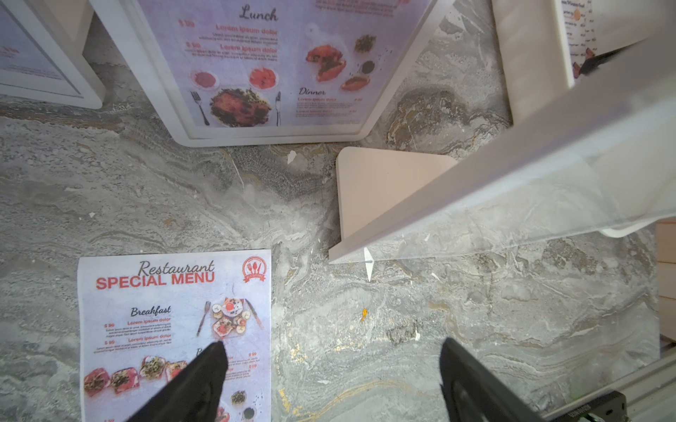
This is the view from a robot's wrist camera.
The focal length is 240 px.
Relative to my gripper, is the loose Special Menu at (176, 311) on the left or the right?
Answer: left
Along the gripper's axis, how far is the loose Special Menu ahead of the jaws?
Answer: 7.7 centimeters
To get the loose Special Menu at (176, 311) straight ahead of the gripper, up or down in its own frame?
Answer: down
